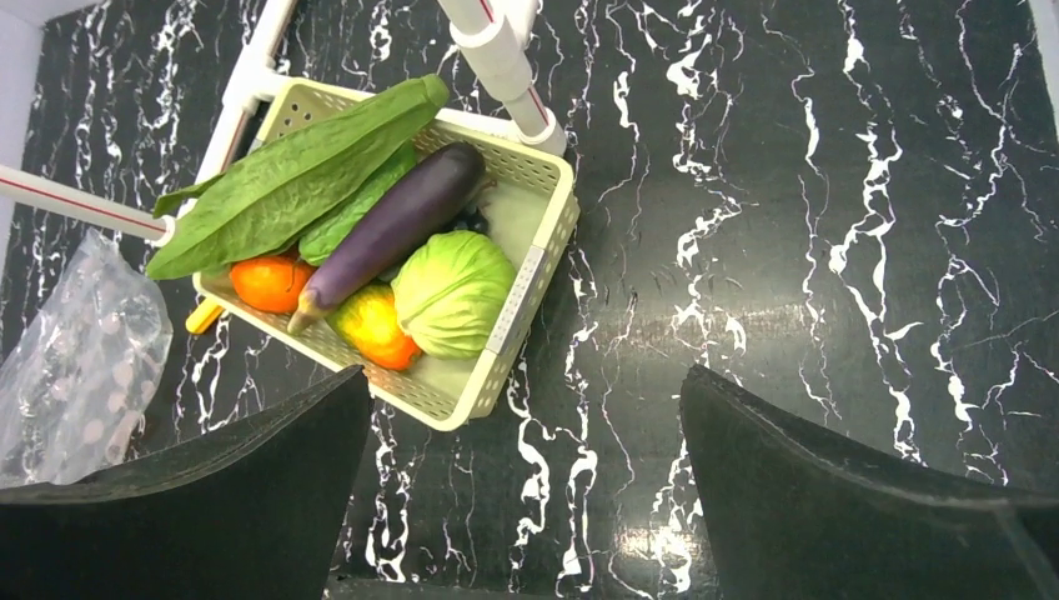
What's the grasp width for the dark-purple eggplant at pixel (x=417, y=206) in centimeters? Answer in a sentence.
That'd be about 4.3 cm.

How long is the dark-purple eggplant at pixel (x=417, y=206) physically in centimeters? Tell me briefly.
close to 18.5 cm

the depth at the dark-purple eggplant at pixel (x=417, y=206) in centimeters? Tell me briefly.
Looks like 41.1 cm.

Checking: how far is the pale-green cabbage at pixel (x=453, y=280) from my camera right now in centimeters? Tell me briefly.
Estimated at 39.3 cm.

need distance the dark-purple eggplant at pixel (x=417, y=206) to the pale-green cabbage at pixel (x=453, y=280)
Measure in centimeters. Answer in a sentence.
My estimate is 6.7 cm.

